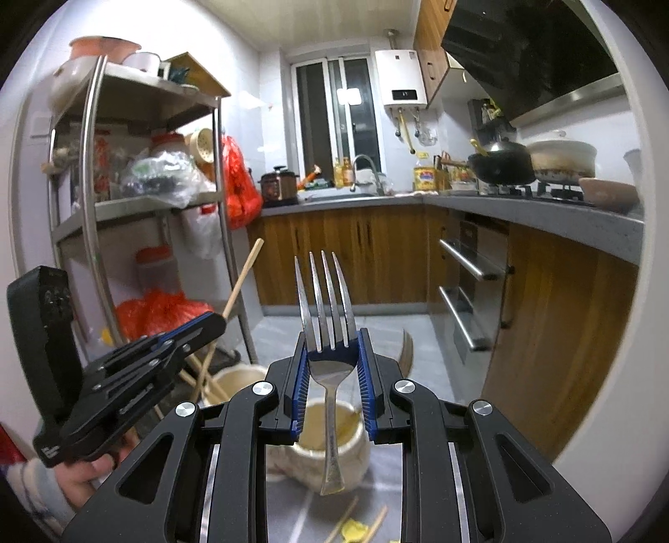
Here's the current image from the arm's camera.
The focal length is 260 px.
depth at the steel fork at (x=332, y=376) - 0.12 m.
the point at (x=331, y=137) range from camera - 2.05 m.
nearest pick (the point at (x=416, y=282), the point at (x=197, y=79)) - The point at (x=197, y=79).
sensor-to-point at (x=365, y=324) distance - 1.65 m.
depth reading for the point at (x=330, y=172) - 2.15 m.
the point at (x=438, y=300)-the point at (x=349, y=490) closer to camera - The point at (x=349, y=490).
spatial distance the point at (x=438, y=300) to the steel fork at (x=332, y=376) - 1.32 m.
